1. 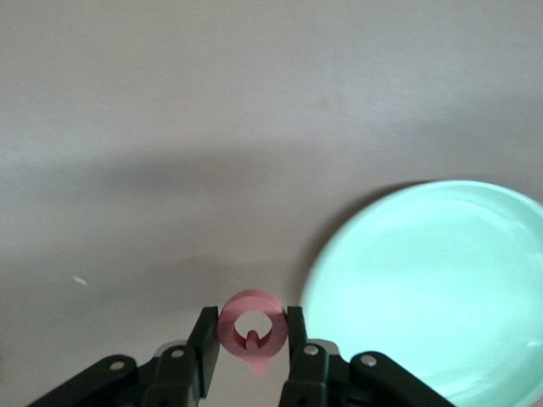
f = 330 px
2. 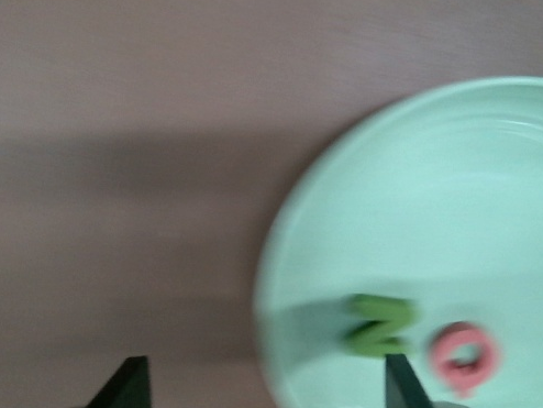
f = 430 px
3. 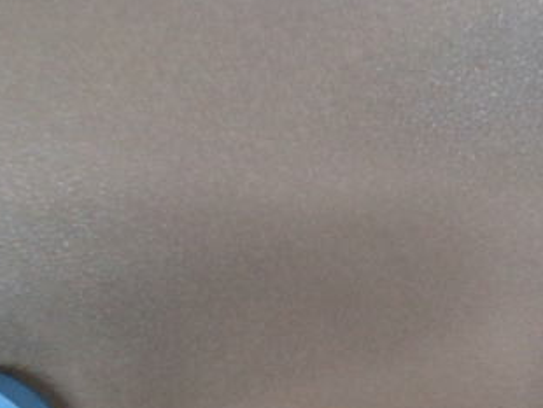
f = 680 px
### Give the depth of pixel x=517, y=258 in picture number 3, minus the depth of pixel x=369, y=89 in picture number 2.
-54 millimetres

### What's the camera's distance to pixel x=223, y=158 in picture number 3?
139 millimetres

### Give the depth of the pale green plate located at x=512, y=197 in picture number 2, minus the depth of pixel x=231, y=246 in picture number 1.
-57 millimetres

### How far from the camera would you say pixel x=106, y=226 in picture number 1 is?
239 millimetres

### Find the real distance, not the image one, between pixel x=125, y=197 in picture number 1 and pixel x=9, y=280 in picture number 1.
113 millimetres

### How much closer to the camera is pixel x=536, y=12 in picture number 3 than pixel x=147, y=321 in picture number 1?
126 millimetres

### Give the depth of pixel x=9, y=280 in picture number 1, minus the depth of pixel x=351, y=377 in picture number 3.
109 millimetres

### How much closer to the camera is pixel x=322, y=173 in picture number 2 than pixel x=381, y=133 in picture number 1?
59 millimetres

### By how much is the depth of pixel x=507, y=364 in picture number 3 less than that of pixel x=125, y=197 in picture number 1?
102 millimetres

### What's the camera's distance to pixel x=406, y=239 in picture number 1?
238 millimetres

